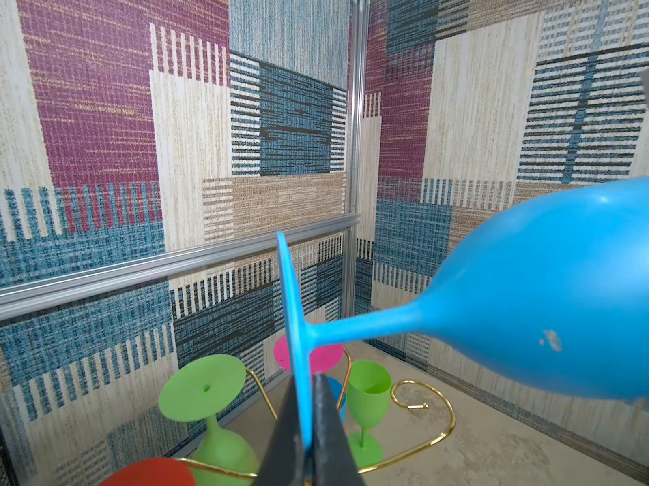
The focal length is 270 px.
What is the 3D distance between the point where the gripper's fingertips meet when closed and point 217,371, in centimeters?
20.9

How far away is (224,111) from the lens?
1.643 feet

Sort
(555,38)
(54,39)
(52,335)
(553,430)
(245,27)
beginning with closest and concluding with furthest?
1. (54,39)
2. (52,335)
3. (245,27)
4. (555,38)
5. (553,430)

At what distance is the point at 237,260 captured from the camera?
1.990 feet

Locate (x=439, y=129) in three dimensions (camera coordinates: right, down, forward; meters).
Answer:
(0.284, -0.266, 0.687)

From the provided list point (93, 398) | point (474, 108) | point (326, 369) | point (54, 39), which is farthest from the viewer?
point (474, 108)

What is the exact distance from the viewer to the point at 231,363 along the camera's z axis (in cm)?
27.3

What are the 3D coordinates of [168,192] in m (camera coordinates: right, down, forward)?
(-0.273, -0.083, 0.457)

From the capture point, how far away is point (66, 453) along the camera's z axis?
41.7 centimetres

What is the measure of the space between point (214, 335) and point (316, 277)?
0.34 meters

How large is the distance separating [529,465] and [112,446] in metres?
0.78

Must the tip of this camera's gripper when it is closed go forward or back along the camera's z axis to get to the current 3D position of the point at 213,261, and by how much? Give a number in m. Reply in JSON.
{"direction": "forward", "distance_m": 0.401}

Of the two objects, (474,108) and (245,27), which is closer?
(245,27)

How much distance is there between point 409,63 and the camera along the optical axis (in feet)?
2.30

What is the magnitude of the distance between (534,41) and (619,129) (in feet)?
0.71

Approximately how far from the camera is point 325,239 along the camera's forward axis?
0.84 m

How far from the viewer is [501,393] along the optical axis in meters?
0.73

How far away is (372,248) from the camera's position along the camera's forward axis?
88.5 centimetres

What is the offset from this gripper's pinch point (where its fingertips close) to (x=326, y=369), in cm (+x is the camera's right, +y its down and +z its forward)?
(0.7, 6.8, 17.8)

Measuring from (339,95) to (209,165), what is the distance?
0.44 meters

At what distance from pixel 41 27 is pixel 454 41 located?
0.74 meters

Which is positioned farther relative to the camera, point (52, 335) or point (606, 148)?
point (606, 148)

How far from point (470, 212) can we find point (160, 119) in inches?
26.88

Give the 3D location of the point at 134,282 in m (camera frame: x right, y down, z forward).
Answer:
(-0.289, 0.055, 0.400)

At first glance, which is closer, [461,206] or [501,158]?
[501,158]

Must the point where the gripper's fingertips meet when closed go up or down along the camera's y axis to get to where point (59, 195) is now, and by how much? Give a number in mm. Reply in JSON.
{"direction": "up", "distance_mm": 109}

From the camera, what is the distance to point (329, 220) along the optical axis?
74.5 centimetres
